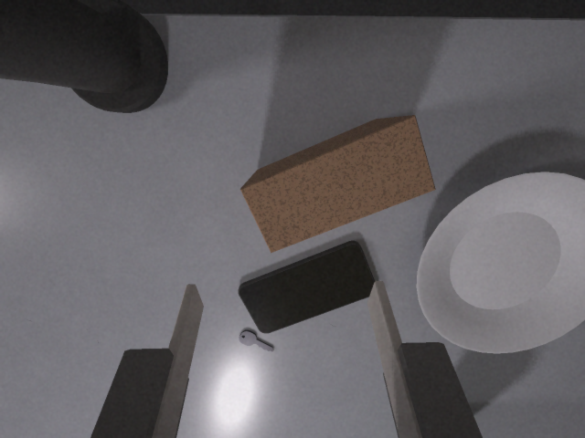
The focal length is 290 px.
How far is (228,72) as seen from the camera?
265 millimetres

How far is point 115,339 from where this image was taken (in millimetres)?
359

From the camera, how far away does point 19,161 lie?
11.51 inches

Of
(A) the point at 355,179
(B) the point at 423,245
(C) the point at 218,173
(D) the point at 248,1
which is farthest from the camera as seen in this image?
(D) the point at 248,1

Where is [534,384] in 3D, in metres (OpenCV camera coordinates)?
(0.316, 0.217, 0.375)

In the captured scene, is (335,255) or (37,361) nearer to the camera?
(335,255)

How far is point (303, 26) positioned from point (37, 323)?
0.451 m

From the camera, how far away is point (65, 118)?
0.916 ft

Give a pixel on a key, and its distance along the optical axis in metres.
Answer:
(253, 339), 0.354 metres

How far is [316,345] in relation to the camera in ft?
1.178

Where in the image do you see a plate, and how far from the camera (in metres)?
[508, 265], 0.318 metres

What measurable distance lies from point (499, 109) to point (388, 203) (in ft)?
0.572

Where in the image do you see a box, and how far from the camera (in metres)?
(339, 181), 0.197 metres

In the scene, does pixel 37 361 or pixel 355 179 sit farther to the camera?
pixel 37 361

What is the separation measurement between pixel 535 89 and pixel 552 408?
16.31 inches

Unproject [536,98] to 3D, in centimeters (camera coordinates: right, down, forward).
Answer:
(22.9, -11.4, 27.0)

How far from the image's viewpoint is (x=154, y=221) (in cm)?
31.1

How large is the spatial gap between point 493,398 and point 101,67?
561mm

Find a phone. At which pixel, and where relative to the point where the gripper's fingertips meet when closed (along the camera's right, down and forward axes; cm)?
(308, 287), offset (2.1, 4.8, 20.9)

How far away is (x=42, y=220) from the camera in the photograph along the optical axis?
31.2 cm

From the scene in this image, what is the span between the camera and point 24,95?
27.3cm
